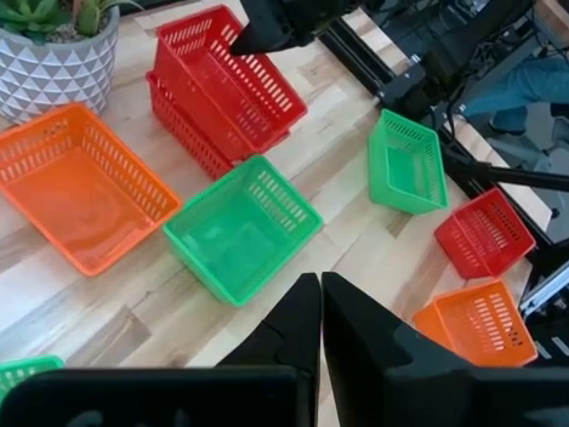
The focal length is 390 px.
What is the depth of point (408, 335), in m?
0.069
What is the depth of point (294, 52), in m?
0.676
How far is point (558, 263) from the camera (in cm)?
68.7
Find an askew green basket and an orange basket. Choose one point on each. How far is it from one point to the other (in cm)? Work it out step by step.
Askew green basket: pixel (404, 149), depth ≈ 68.0 cm
Orange basket: pixel (58, 164), depth ≈ 41.0 cm
Difference across the image ≈ 45.1 cm
Depth difference = 68.0 − 41.0 = 27.0 cm
Straight-line distance = √(difference across the image² + depth difference²) = √(45.1² + 27.0²) = 52.6 cm
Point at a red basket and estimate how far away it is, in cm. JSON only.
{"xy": [234, 95], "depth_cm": 52.3}
